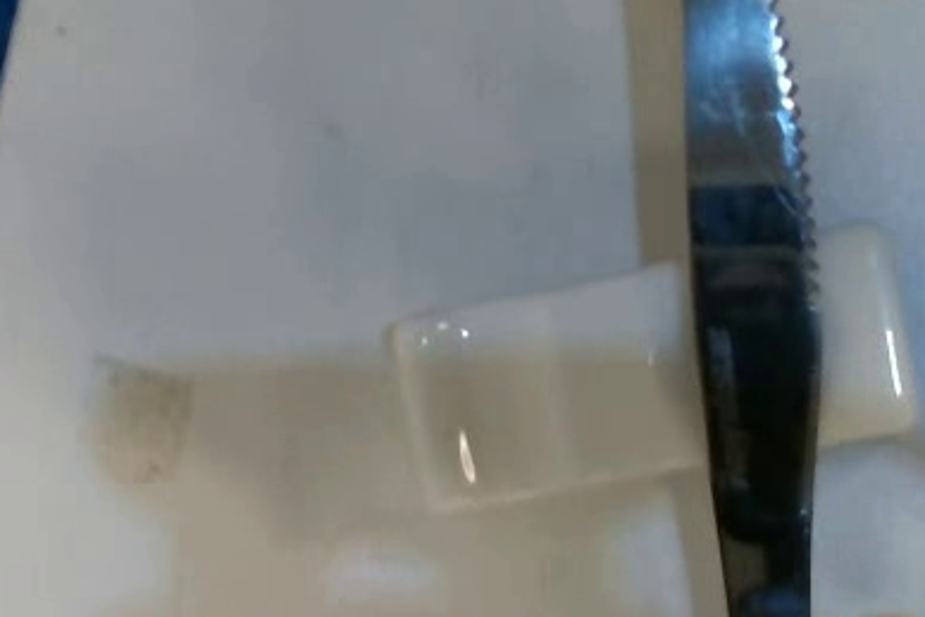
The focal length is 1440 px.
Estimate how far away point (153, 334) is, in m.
0.245
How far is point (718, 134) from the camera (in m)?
0.204
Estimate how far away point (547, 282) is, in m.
0.232
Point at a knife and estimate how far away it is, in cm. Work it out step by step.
Location: (749, 194)
Edges: (704, 401), (815, 394)
Apparent size = √((815 − 704)² + (401 − 394)²) = 111 px
True size ≈ 1.5 cm
Distance = focal length × true size / apparent size = 1440 × 1.5 / 111 = 19.5 cm
